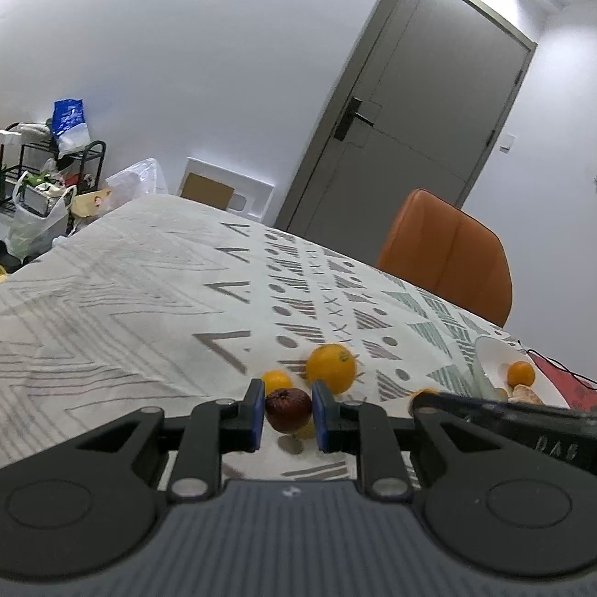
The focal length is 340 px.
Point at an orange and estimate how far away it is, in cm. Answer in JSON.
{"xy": [330, 363], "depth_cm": 24.4}
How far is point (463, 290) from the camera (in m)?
0.858
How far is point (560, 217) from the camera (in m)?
0.988
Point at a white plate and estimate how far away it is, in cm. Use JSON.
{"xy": [494, 355], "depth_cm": 40.7}
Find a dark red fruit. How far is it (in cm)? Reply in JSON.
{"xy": [287, 407], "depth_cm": 13.2}
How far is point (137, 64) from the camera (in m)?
1.251
